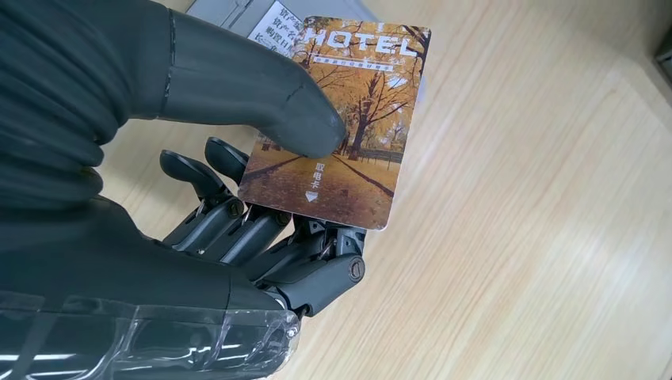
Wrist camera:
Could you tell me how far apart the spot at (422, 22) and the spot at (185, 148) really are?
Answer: 180 mm
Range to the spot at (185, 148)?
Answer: 216 mm
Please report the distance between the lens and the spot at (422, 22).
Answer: 234 mm
